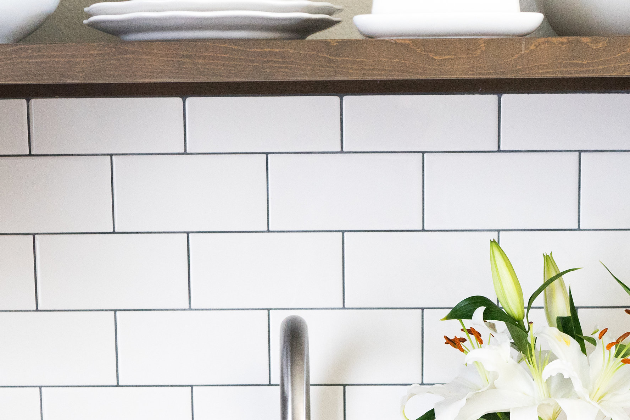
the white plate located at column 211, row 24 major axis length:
0.2 m
